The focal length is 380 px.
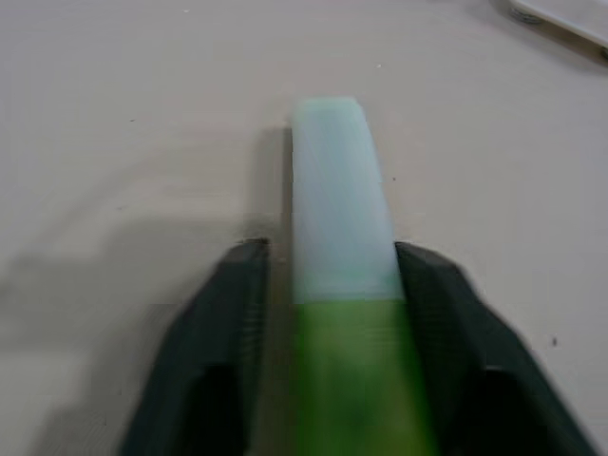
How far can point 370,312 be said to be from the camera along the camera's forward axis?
8.3cm

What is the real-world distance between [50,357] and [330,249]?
0.237ft

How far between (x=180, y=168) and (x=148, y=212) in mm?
19

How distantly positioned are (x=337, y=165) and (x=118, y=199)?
6.9cm

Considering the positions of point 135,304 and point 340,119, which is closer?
point 135,304

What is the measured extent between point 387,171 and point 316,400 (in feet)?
0.235

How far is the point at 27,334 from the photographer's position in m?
0.091

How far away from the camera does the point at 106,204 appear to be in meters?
0.115

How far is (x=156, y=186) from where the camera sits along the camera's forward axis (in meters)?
0.119

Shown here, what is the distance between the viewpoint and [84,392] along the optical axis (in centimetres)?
8.4

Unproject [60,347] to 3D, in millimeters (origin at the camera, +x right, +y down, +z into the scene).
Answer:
(-59, 29, 90)

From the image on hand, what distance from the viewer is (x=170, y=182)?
0.394 feet

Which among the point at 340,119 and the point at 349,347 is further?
the point at 340,119

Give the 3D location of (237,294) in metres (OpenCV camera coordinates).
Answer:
(-0.013, 0.013, 0.074)

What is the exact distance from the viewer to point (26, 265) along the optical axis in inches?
4.01

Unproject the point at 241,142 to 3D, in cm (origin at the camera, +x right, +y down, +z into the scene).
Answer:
(-2.1, -3.0, 12.9)

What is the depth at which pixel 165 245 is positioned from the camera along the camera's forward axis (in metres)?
0.108

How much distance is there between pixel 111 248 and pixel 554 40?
23.0 centimetres

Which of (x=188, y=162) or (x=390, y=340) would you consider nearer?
(x=390, y=340)

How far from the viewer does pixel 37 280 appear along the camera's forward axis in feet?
0.326

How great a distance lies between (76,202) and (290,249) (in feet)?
0.225
